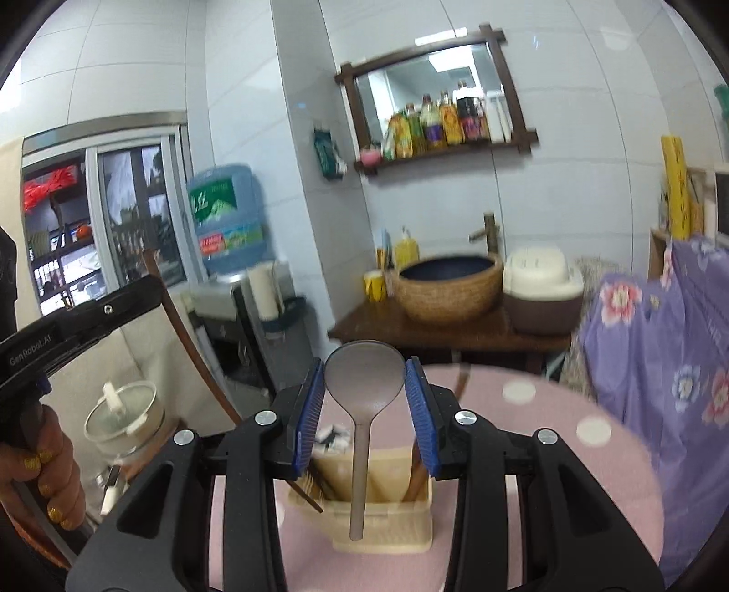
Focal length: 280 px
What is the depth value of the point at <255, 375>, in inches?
38.0 inches
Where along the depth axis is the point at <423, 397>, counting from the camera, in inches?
3.7 inches
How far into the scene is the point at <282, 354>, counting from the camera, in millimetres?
1015 millimetres
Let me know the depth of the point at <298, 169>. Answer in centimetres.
87.3 centimetres
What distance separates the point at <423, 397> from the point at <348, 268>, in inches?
41.1 inches
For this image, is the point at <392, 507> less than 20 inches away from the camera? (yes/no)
yes
